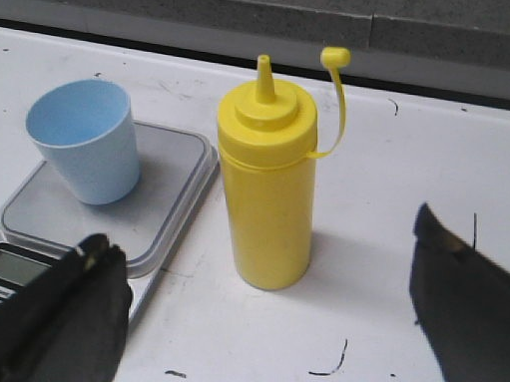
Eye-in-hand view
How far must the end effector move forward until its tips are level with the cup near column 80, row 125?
0.276 m
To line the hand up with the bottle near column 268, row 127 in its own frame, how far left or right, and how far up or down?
right 0.003 m, then down 0.025 m
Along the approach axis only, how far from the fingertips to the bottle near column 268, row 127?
0.164 m
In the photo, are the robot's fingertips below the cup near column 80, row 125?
yes
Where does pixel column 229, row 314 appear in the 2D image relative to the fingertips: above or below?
below
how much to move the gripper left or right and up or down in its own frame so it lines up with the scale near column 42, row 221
left 0.176 m, then down 0.137 m
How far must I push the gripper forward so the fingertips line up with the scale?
0.248 m
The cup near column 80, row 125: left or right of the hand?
left
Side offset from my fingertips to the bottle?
right 0.003 m
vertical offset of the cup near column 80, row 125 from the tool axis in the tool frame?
down 0.064 m
